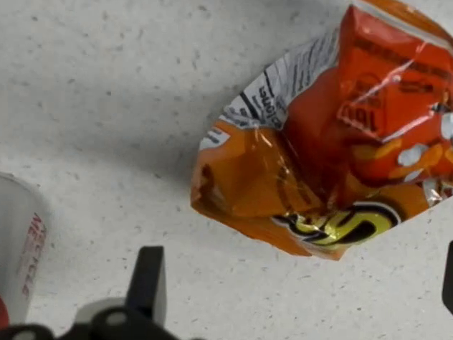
Prompt: How wide is the orange-red snack bag at <370, 123> from the gripper's point of view, in millimeters? Format: JSON
Response: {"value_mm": 75}

